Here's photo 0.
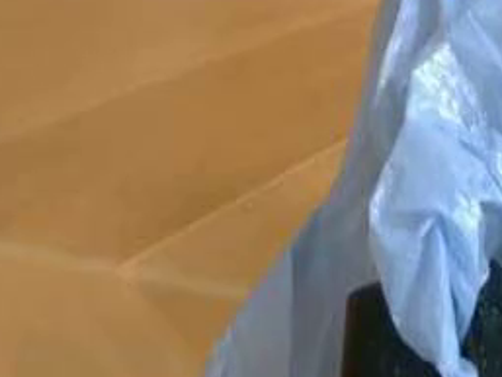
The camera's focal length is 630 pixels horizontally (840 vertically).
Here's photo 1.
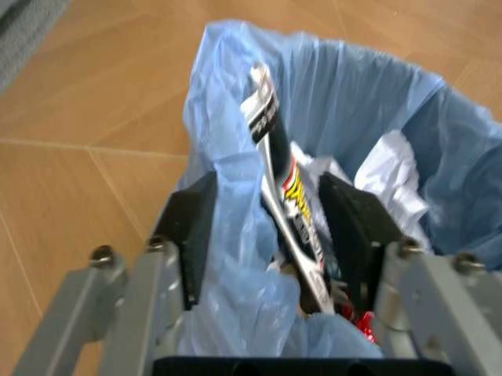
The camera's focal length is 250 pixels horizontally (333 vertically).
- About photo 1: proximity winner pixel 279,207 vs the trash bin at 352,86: Pixel 279,207.
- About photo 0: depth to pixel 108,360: 0.464 meters.
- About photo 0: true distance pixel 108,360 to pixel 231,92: 0.262 meters.
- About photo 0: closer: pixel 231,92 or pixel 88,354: Pixel 88,354.
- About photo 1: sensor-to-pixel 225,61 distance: 0.193 meters.
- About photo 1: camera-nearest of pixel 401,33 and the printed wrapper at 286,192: The printed wrapper at 286,192.
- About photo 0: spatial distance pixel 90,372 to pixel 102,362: 0.009 meters.
